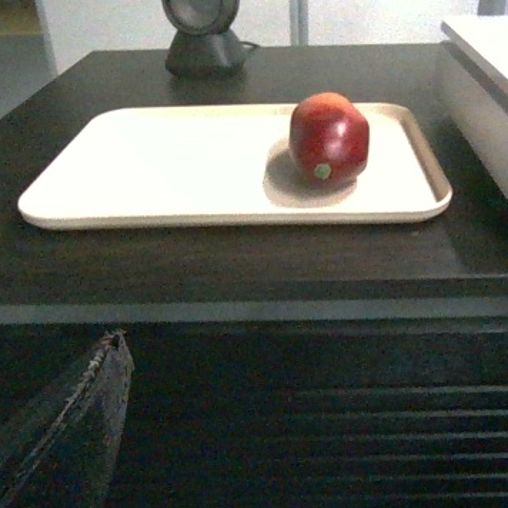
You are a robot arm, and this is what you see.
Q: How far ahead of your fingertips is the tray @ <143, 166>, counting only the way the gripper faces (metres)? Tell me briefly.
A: Looking down the gripper's axis, the fingertips are behind the tray @ <143, 166> by 0.360 metres.
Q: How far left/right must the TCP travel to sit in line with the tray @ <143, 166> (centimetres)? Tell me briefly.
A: In the left-right direction, the tray @ <143, 166> is displaced from the claw by 14.5 centimetres left.
